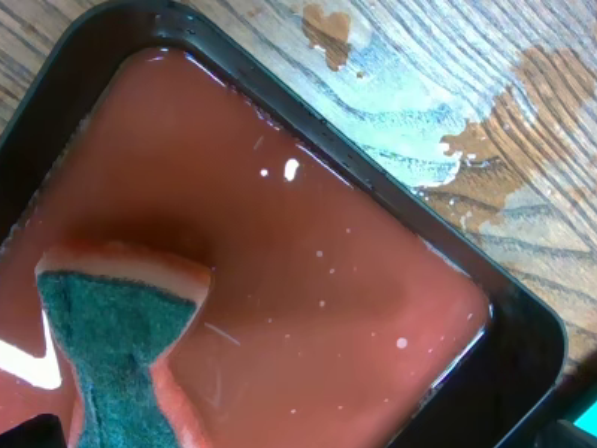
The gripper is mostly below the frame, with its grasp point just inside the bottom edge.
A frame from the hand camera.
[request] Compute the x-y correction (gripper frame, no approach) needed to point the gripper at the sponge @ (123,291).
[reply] 2.1 inches to the left and 0.0 inches up.
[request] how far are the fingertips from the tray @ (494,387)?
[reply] 4.9 inches.
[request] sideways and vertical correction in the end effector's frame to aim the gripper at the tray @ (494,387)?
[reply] 3.0 inches to the right and 2.1 inches down.
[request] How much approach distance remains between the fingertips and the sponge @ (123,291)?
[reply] 2.4 inches.
